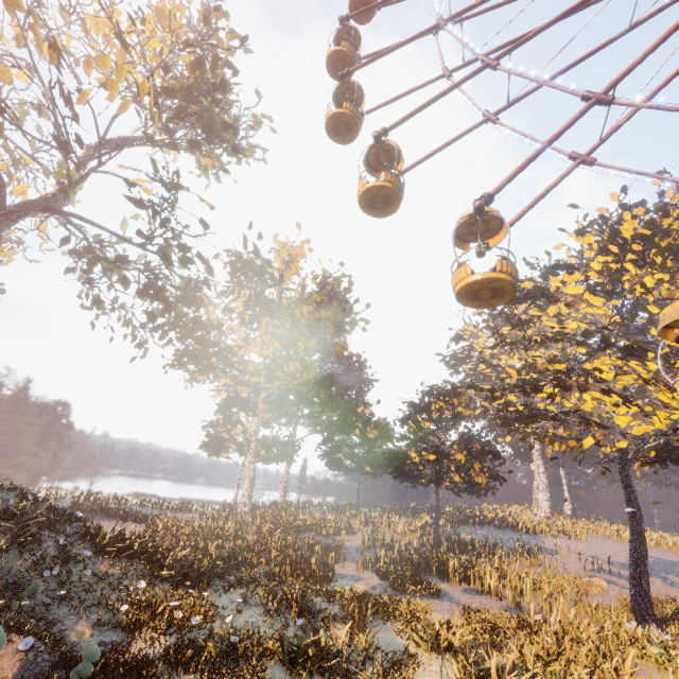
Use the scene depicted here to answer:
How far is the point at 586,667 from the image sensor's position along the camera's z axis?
11281 millimetres

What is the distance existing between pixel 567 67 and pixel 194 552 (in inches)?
1115

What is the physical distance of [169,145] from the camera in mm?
24734

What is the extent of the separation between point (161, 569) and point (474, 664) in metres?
12.0

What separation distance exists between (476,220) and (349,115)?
864 centimetres

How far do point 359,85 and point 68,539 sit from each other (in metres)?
22.7

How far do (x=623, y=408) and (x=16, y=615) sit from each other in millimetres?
21613

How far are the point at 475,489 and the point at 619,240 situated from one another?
1794 cm

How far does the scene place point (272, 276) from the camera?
117 ft

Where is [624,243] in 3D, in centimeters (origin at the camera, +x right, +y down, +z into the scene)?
(1425, -480, 1698)

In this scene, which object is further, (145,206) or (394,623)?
(145,206)

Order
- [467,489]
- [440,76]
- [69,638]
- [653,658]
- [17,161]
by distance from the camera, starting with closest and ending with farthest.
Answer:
[69,638]
[653,658]
[440,76]
[17,161]
[467,489]

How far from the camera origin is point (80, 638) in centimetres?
718

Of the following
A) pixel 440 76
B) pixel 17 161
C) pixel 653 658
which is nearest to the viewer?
pixel 653 658

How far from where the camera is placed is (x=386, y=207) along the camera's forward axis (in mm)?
12805

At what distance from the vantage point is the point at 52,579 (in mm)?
11062

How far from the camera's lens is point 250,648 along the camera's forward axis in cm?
948

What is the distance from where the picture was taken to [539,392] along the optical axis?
16141 millimetres

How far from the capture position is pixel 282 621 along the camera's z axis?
12047 millimetres

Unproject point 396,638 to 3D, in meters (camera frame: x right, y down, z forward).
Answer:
(1.95, 10.24, 11.64)

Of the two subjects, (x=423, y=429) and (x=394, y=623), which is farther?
(x=423, y=429)

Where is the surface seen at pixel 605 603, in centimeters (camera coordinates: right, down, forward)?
(1367, 1357, 1747)

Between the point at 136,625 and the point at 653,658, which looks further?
the point at 653,658
